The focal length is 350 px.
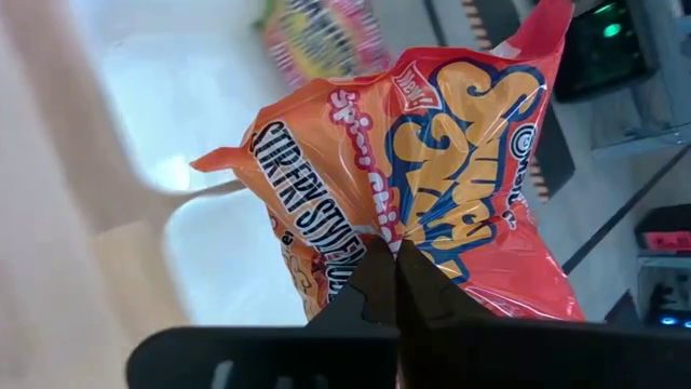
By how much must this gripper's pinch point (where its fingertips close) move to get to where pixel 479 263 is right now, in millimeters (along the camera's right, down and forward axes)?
(34, 4, 11)

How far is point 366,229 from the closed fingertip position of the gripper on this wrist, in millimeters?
11

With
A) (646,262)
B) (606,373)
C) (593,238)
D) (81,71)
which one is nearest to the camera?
(606,373)

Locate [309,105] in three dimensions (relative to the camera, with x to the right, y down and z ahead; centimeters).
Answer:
(-1.2, -2.7, 10.0)

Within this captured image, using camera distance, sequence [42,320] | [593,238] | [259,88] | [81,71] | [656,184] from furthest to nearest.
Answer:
[656,184] > [593,238] > [259,88] > [81,71] > [42,320]

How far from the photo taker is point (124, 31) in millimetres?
259

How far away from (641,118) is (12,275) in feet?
11.356

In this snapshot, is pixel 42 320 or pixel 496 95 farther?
pixel 42 320

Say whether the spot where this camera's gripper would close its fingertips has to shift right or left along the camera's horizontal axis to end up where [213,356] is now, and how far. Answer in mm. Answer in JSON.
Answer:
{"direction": "left", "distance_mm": 25}

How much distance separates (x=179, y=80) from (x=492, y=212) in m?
0.260

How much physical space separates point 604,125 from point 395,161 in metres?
3.146

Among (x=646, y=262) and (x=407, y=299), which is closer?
(x=407, y=299)

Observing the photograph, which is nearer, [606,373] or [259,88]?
[606,373]

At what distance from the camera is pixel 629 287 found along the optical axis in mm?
2520

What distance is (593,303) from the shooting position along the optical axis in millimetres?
2225

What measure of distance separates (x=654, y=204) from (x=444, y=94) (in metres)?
3.711

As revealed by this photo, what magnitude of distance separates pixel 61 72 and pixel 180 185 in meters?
0.106

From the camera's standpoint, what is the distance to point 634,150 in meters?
2.418

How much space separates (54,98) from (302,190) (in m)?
0.236

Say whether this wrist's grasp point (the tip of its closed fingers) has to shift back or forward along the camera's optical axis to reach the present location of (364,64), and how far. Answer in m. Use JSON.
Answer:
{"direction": "forward", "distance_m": 0.127}

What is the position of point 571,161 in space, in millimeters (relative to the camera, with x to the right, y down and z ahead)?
(1462, -247, 2285)

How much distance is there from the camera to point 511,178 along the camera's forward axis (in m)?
0.115

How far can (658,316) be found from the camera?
2.547 m

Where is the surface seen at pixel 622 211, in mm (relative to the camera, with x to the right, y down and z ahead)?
(2047, 91, 2595)

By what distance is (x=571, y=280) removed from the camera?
2.125m

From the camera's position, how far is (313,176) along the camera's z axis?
0.101 m

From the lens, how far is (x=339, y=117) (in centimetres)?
10.0
